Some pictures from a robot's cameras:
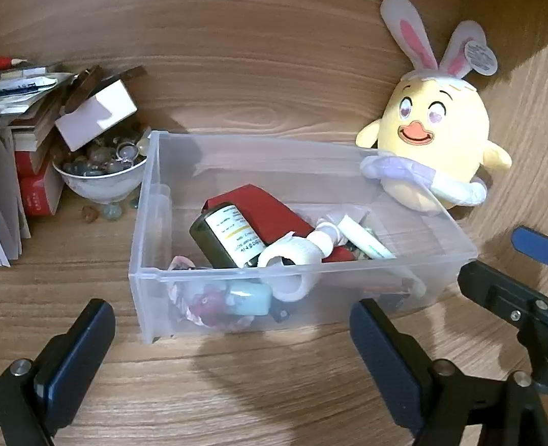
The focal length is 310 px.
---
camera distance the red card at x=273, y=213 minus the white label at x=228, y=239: 59 millimetres
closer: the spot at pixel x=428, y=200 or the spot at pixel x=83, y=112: the spot at pixel x=83, y=112
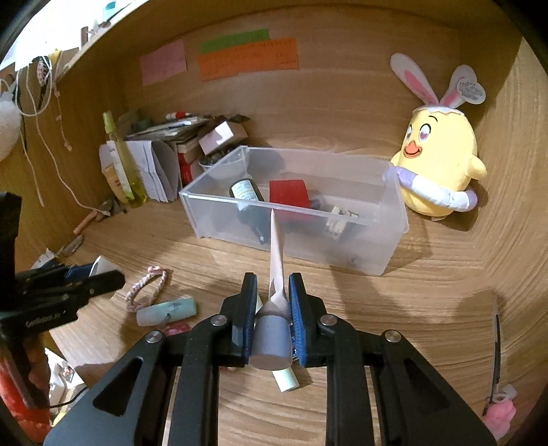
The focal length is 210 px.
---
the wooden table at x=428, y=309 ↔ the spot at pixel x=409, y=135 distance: 248 millimetres
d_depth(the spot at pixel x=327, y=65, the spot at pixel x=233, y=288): 58 millimetres
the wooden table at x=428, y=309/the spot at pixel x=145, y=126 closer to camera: the wooden table at x=428, y=309
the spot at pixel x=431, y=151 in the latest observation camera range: 209 millimetres
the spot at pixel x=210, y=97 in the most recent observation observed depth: 381 millimetres
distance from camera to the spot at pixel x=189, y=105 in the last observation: 402 millimetres
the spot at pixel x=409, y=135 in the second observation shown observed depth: 252 millimetres
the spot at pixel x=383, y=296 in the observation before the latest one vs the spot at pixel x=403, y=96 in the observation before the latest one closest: the spot at pixel x=383, y=296 in the observation before the latest one
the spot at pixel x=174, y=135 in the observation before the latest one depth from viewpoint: 259 millimetres
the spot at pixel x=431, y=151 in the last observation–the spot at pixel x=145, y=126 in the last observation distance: 596 millimetres
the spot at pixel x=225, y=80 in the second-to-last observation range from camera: 324 millimetres
